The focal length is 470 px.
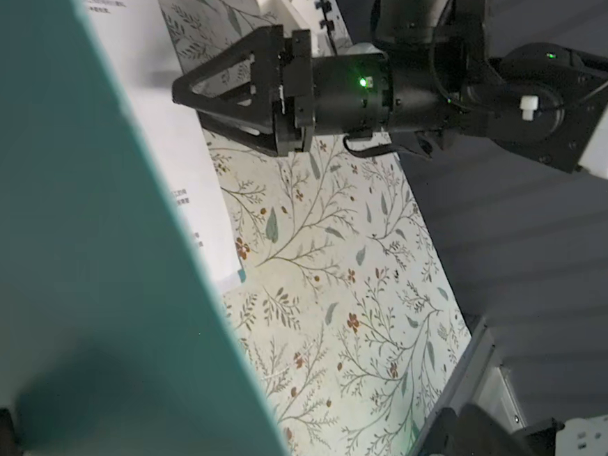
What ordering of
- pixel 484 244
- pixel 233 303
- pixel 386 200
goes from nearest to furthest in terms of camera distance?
pixel 233 303, pixel 386 200, pixel 484 244

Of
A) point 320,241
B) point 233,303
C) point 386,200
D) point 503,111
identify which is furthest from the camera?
point 386,200

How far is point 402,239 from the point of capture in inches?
25.30

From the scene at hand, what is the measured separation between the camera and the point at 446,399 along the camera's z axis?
2.054ft

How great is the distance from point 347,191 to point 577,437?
0.287 metres

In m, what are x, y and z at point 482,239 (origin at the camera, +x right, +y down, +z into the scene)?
(0.259, 0.011, 0.755)

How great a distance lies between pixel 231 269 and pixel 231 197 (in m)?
0.061

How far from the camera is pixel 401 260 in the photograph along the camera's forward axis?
0.629 meters

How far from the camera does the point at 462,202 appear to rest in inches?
29.65

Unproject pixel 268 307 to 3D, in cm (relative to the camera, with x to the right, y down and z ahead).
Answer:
(-3.3, 6.2, 41.6)

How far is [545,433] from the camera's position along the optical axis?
47.0cm

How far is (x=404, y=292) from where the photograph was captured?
612 millimetres

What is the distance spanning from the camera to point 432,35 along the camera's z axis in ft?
1.057

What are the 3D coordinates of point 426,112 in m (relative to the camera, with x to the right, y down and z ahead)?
(0.085, -0.078, 0.343)

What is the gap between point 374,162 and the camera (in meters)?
0.640

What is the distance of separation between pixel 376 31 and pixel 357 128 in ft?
0.222

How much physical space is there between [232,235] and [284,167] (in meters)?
0.113

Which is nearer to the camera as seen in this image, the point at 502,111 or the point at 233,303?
the point at 502,111

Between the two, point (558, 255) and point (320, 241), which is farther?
point (558, 255)

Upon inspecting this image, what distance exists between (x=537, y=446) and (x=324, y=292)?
0.213 m

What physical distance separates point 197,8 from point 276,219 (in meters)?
0.210

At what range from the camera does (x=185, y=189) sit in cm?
36.7
